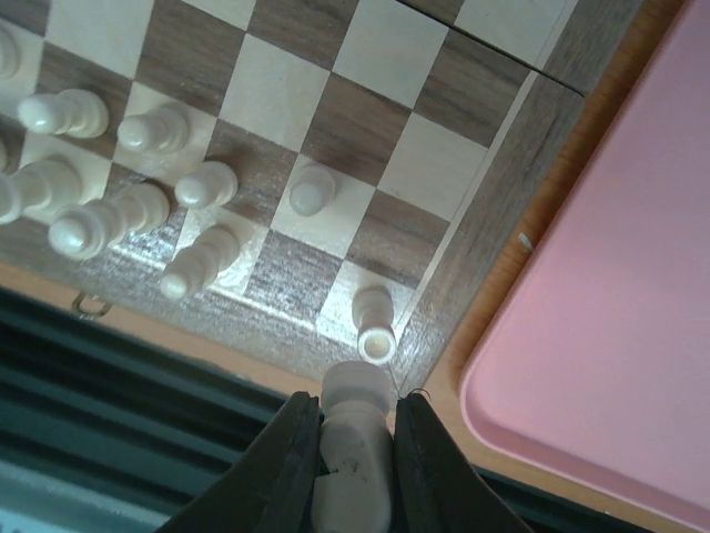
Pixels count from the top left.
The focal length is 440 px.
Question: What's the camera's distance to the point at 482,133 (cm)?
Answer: ~15.3 centimeters.

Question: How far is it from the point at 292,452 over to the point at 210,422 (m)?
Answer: ~0.179 meters.

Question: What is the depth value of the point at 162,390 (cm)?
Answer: ~22.9 centimeters.

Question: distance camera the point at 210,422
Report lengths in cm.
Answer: ~22.6 centimeters.

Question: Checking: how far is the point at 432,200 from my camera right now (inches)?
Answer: ~6.3 inches.

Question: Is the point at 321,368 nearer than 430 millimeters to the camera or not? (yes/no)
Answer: Yes.

